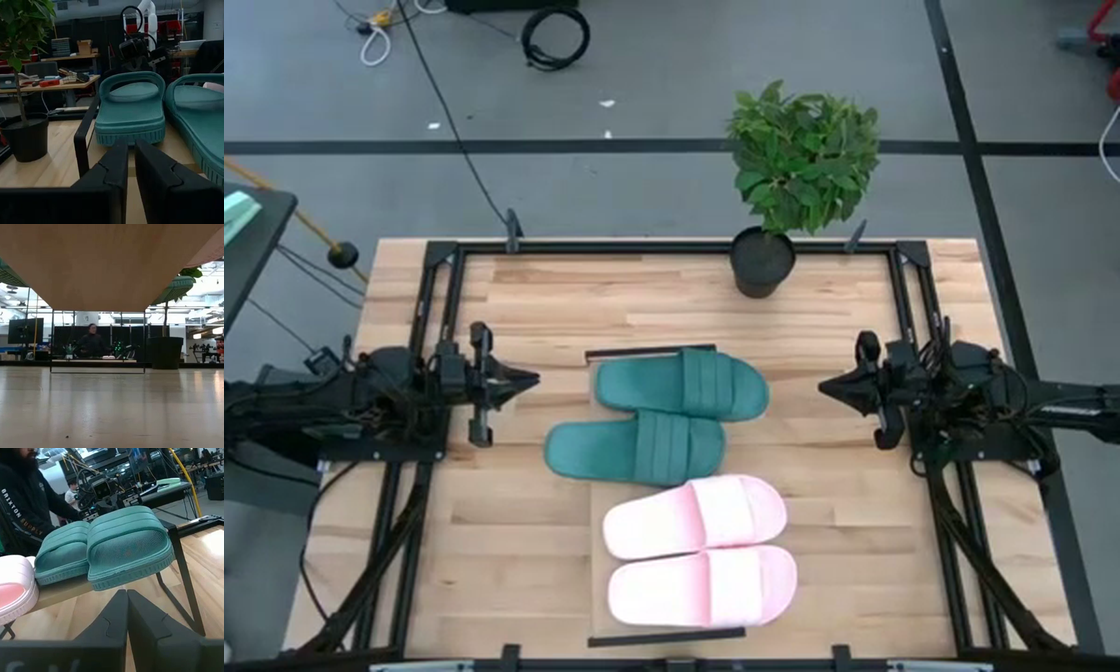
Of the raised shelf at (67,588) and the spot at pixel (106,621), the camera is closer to the spot at pixel (106,621).
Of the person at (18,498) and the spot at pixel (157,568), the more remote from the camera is the person at (18,498).
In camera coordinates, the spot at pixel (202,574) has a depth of 18.7 in.
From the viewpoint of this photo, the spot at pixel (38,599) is 10.7 in away.
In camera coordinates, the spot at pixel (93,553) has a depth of 9.6 in.
